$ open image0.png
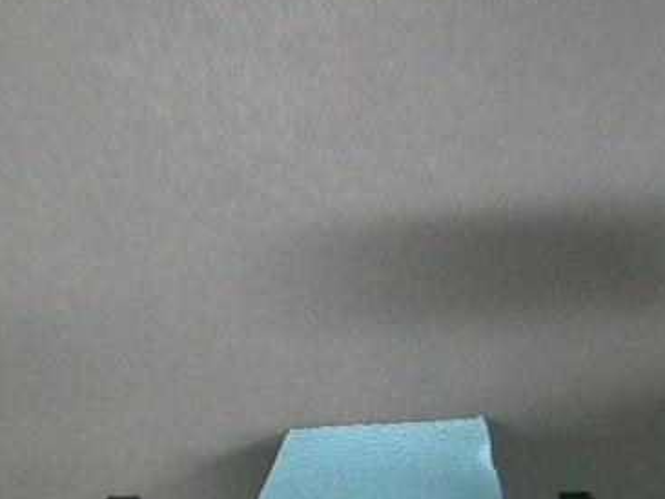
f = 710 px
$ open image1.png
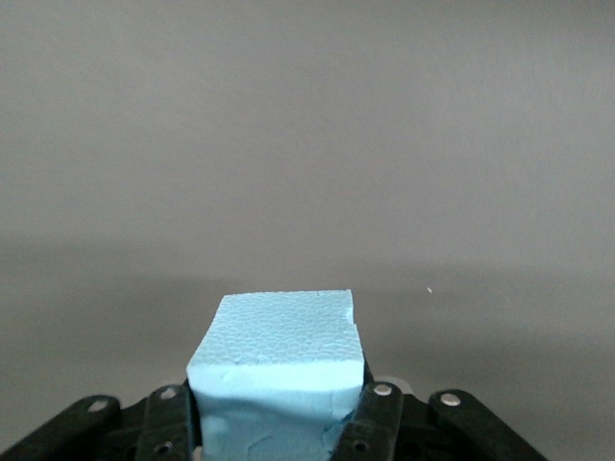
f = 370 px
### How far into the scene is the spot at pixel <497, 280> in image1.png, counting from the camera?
338 mm.

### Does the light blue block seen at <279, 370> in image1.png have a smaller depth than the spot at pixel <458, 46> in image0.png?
Yes.

